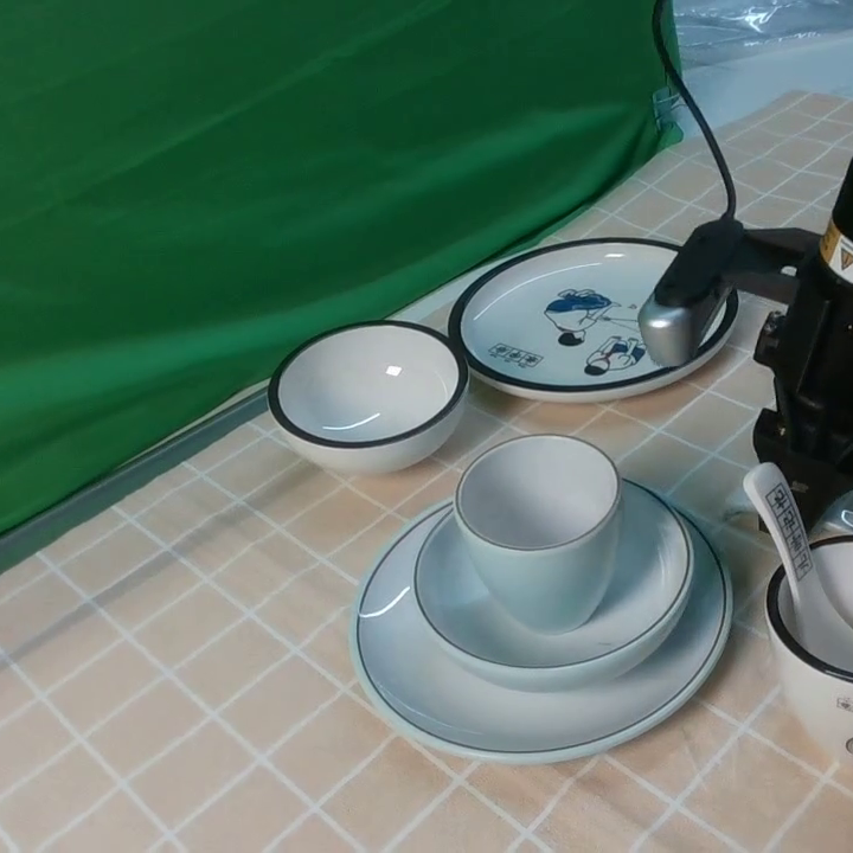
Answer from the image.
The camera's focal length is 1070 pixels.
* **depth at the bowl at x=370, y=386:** 64.3 cm.
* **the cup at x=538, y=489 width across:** 6.8 cm.
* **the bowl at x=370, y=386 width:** 11.0 cm.
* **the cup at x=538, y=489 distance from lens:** 49.3 cm.
